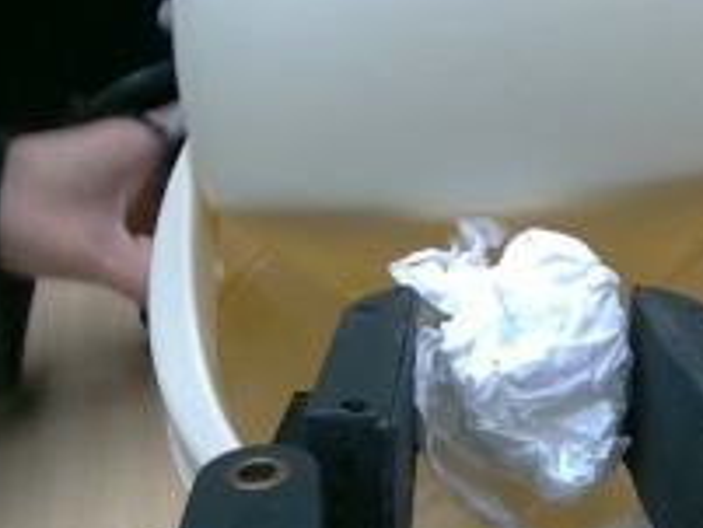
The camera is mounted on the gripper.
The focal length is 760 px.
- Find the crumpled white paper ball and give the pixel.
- (522, 354)
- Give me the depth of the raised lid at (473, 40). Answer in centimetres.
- Estimated at 10.0 centimetres.
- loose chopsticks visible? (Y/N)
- N
